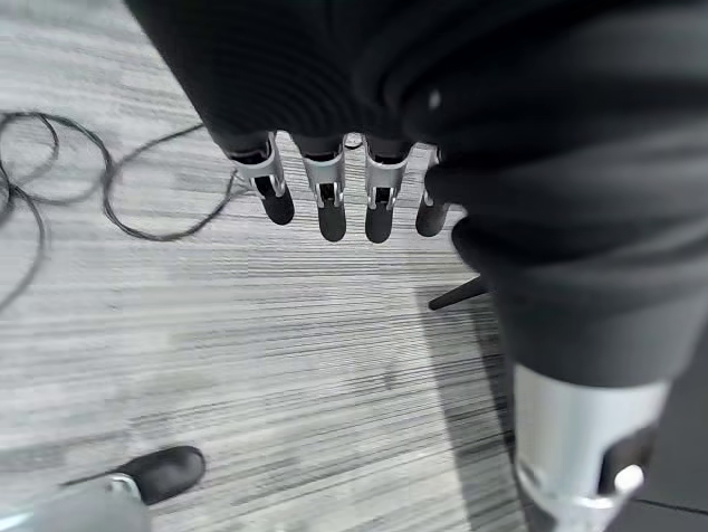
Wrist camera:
**What's the range from the camera to point (x=227, y=45) in metres? Roughly is fine. Number only.**
0.07

**Distance of point (x=83, y=457) from the lens in metres? Roughly is fine. Number only.**
0.48

**Point (x=137, y=363) vs point (x=171, y=37): is the first one nearer the camera? (yes/no)**
No

**Given point (x=568, y=448) and point (x=267, y=296), return the one farther from the camera.**
point (x=267, y=296)

**From point (x=267, y=296), how far is point (x=568, y=448) in metres? Roughly is fine. Number only.**
0.60

**How far from the camera would you say point (x=70, y=70) is in metres? Roughly is fine. Number only.**
0.63

**What's the spatial distance between point (x=171, y=37) and point (x=83, y=457) in metres? Roughly is fine. Number only.**
0.63

